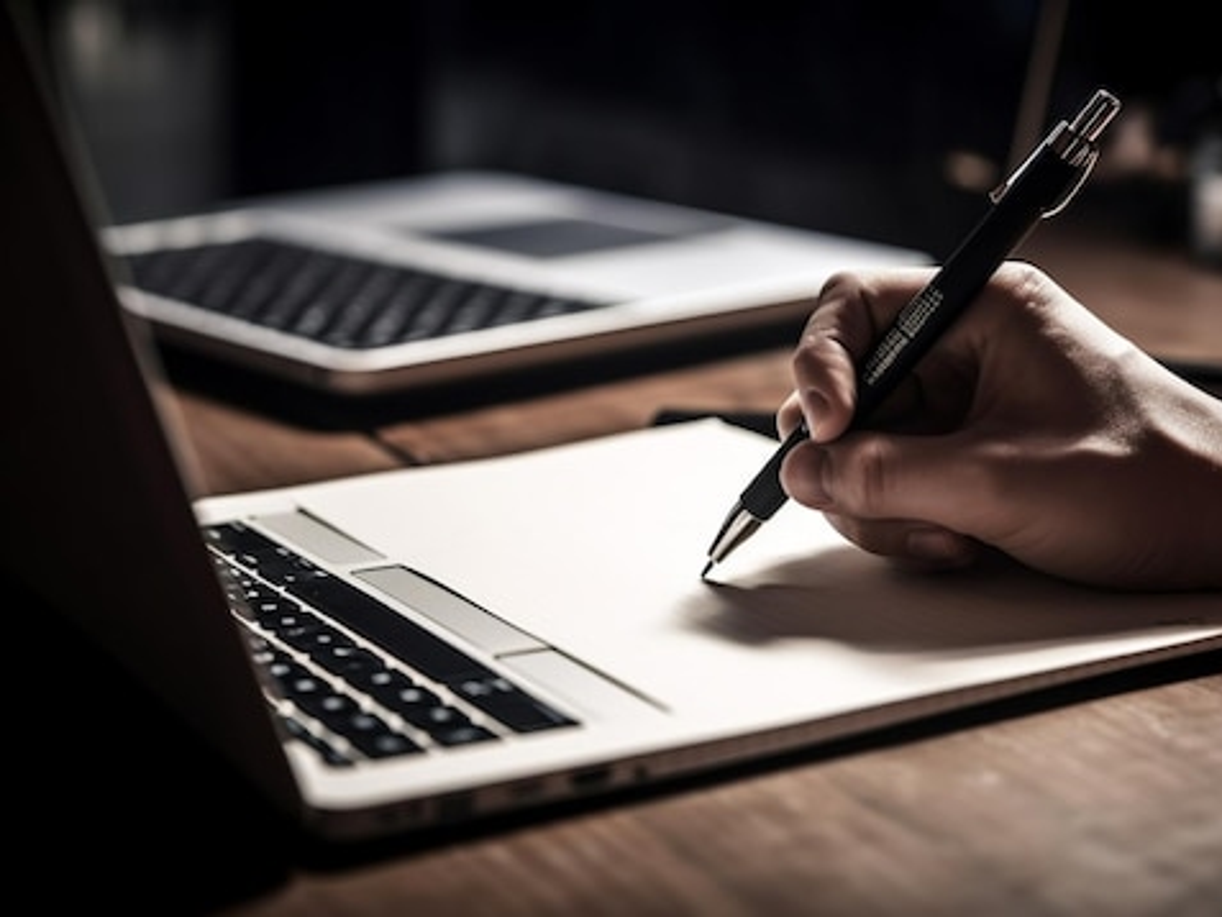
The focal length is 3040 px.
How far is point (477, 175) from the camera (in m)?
1.339
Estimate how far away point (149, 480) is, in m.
0.606
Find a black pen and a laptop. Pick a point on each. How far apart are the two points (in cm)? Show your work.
Black pen: pixel (944, 295), depth ≈ 76.6 cm
Laptop: pixel (457, 275), depth ≈ 106.0 cm
Difference across the image ≈ 15.8 cm
Depth difference = 106.0 - 76.6 = 29.4 cm
Straight-line distance = sqrt(difference across the image^2 + depth difference^2) = sqrt(15.8^2 + 29.4^2) = 33.4 cm
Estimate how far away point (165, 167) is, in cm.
137.0
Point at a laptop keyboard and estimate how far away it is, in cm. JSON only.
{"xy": [336, 295], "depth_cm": 103.0}
